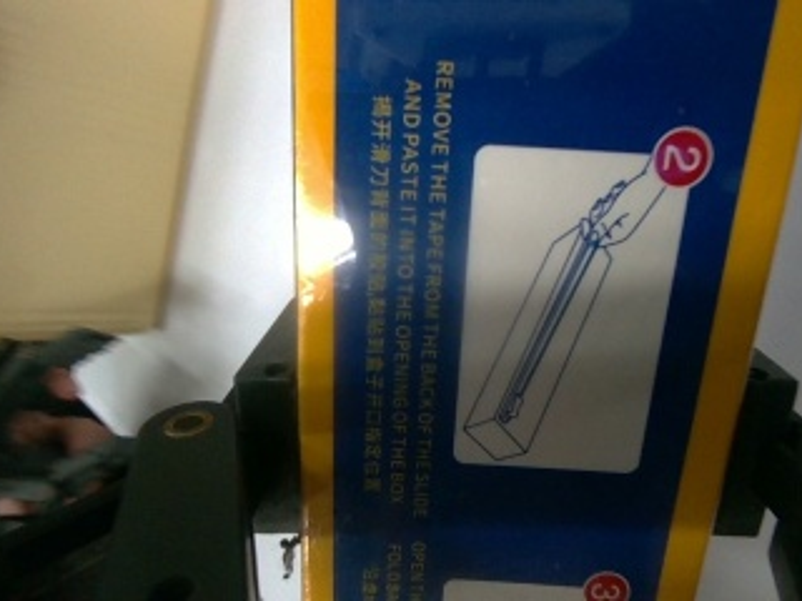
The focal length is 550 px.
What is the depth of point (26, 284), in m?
0.34
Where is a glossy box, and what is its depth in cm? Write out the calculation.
Location: (530, 251)
Opposite edges: (302, 300), (760, 300)
Size in pixels = 760 - 302 = 458 px
Actual size ≈ 5.7 cm
Depth = focal length * actual size / size in pixels = 550 * 5.7 / 458 = 6.8 cm
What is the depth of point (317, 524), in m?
0.08
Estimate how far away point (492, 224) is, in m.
0.07
